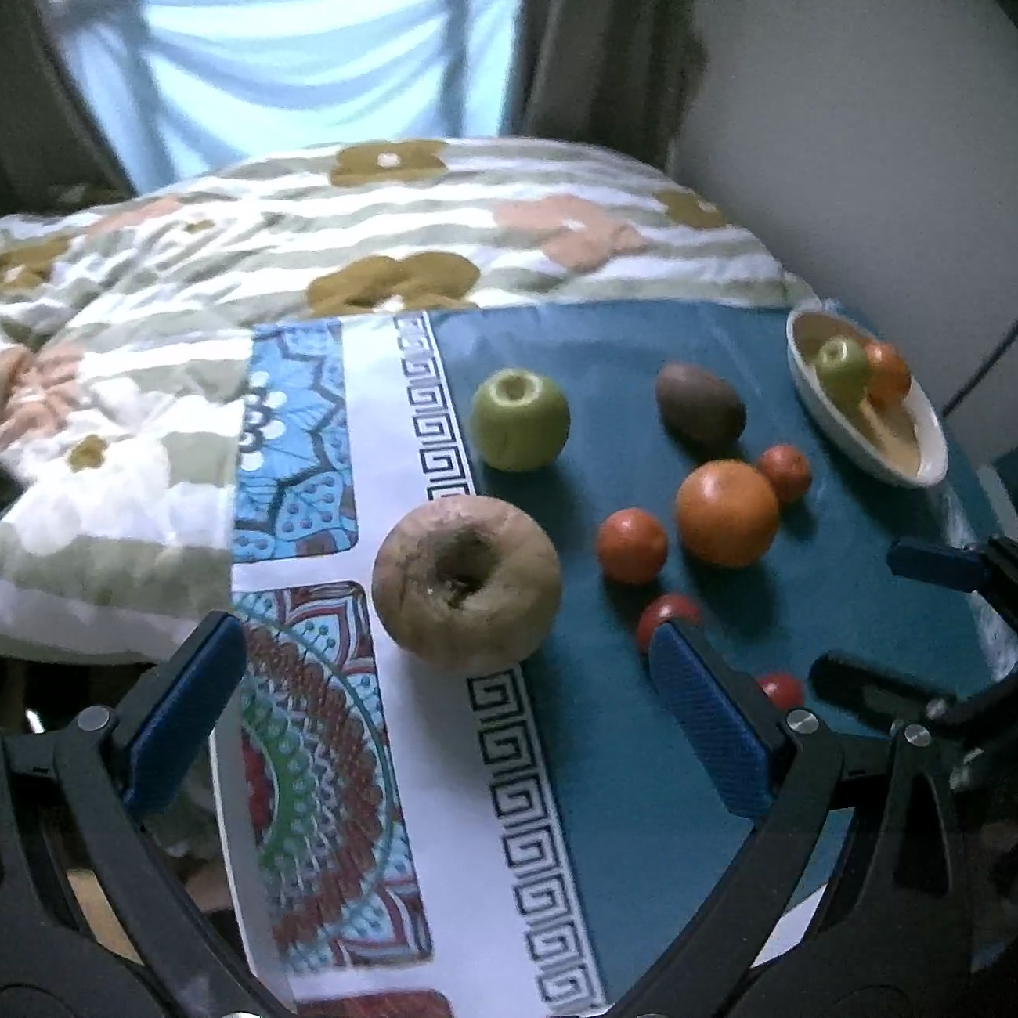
1. Does the green apple at (521,420) come in narrower than 0.025 metres?
no
2. Looking at the picture, is the green apple at (521,420) down or up from the wrinkled brown apple at (467,584)? Just say which.
up
